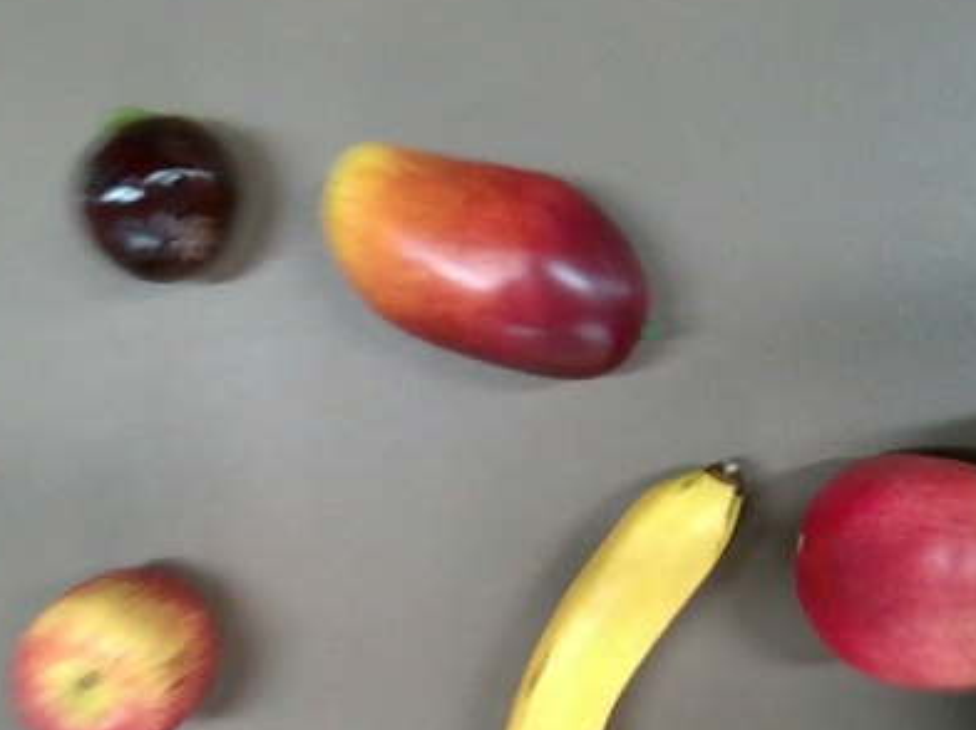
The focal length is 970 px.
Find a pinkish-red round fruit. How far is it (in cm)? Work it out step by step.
Position in the image: (930, 564)
Edges: (905, 686), (950, 460)
Apparent size = √((950 - 905)² + (686 - 460)²) = 230 px
True size ≈ 7.3 cm
Distance from the camera = focal length · true size / apparent size = 970 · 7.3 / 230 = 30.8 cm
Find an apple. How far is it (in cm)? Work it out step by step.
Position in the image: (117, 659)
Edges: (54, 601), (178, 726)
Apparent size = √((178 - 54)² + (726 - 601)²) = 176 px
True size ≈ 6.7 cm
Distance from the camera = focal length · true size / apparent size = 970 · 6.7 / 176 = 36.9 cm
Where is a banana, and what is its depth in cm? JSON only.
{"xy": [664, 547], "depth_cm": 33.6}
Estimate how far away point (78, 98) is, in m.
0.387
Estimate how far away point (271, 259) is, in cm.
38.3
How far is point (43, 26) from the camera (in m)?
0.385
